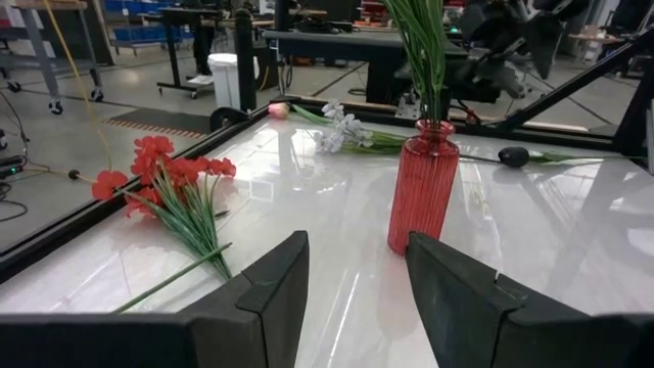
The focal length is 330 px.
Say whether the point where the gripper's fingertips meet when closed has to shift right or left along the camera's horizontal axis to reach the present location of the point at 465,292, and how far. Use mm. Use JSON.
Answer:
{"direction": "right", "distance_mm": 18}

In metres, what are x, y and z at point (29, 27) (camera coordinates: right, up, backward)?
(-2.945, 1.565, -3.214)

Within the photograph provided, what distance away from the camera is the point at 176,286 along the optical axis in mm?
296

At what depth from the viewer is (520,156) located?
55.4 cm

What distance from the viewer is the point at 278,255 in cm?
8.5

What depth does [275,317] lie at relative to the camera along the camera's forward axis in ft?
0.213

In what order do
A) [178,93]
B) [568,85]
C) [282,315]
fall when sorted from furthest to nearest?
[178,93] → [568,85] → [282,315]

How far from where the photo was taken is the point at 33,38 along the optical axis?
128.07 inches

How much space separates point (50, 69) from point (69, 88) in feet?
2.841

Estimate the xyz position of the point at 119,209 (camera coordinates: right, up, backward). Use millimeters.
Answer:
(-250, -26, -388)

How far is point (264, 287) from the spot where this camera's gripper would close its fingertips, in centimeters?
4.8

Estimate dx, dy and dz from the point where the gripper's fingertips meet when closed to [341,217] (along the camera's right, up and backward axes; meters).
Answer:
(0.004, -0.018, -0.297)

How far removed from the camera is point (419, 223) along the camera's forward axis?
0.328 m

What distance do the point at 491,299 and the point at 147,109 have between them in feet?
14.270

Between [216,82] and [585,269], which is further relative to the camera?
[216,82]

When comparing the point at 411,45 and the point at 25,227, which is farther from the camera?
the point at 25,227

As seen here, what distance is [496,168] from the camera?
55.9 cm

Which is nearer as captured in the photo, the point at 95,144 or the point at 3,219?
the point at 3,219

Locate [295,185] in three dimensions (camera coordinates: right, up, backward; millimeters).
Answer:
(-49, 2, -473)

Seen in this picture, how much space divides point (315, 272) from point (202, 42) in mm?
4947

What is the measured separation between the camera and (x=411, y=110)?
793 millimetres

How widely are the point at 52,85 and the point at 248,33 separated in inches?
93.37

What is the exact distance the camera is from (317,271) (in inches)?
12.72

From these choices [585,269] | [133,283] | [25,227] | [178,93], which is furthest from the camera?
[178,93]

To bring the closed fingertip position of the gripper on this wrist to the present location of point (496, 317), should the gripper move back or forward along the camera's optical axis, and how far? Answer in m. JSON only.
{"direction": "back", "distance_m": 0.051}

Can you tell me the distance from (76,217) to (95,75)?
4815mm

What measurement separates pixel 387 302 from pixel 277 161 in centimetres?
31.8
